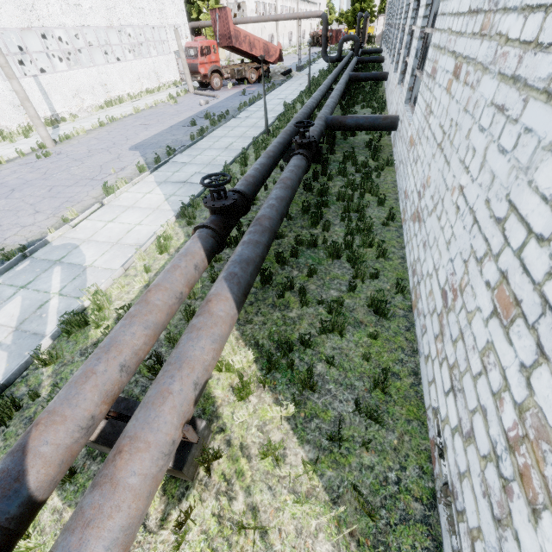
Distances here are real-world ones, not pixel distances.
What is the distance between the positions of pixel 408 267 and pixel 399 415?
334 cm

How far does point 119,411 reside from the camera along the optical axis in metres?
3.68

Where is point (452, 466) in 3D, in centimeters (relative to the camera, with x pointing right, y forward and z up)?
(189, 296, -204)

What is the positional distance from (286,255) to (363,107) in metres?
15.8

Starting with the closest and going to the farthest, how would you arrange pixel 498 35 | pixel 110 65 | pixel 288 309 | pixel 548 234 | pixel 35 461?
1. pixel 548 234
2. pixel 35 461
3. pixel 498 35
4. pixel 288 309
5. pixel 110 65

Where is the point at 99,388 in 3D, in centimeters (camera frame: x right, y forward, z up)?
(-205, 321, -131)

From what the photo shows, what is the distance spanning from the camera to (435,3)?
27.9 ft

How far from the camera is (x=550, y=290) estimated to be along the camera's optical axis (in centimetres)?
191

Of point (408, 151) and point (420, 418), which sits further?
point (408, 151)

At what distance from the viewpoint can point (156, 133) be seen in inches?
642

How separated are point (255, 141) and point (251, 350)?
1138cm

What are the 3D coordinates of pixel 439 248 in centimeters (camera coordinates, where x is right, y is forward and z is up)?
(254, 429, 42)

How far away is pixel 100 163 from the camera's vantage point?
42.1 ft

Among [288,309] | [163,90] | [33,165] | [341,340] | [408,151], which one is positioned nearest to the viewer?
[341,340]

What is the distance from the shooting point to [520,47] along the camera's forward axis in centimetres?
272

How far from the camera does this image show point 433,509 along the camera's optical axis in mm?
3152

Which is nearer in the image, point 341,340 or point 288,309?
point 341,340

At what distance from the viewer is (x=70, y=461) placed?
2.88 m

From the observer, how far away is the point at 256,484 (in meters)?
3.42

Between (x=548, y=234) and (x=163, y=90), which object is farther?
(x=163, y=90)

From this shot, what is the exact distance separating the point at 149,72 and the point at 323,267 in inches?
1327

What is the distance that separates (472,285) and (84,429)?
4544mm

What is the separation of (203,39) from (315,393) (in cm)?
3188
